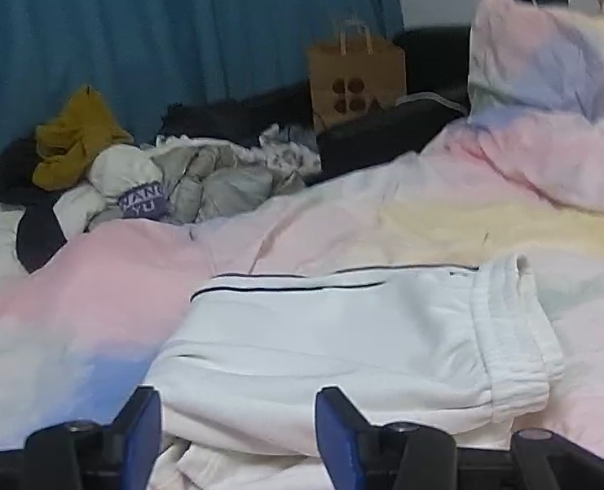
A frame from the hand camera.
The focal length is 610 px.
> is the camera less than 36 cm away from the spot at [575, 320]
No.
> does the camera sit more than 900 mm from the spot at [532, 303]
No.
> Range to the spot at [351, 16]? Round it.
Approximately 212 cm.
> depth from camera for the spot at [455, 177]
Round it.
Approximately 91 cm.
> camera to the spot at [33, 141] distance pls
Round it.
Approximately 153 cm.
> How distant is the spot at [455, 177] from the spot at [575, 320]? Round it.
Approximately 40 cm.
